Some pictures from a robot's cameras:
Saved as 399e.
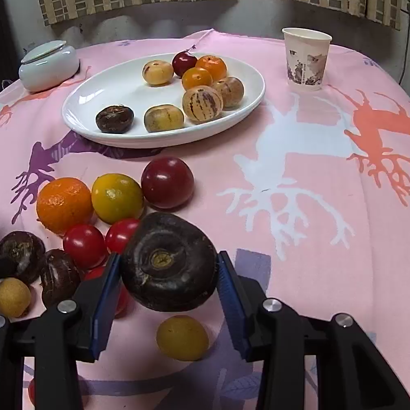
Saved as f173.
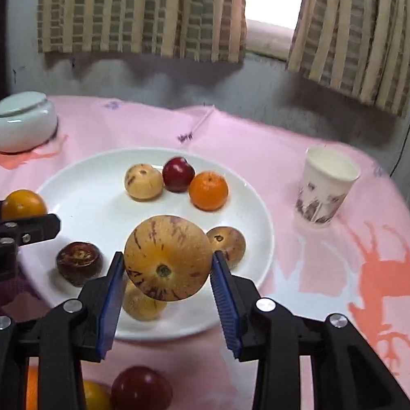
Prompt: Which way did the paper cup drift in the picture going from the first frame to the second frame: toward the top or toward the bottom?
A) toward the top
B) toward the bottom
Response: B

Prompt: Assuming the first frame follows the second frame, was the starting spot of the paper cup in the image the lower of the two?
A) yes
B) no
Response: A

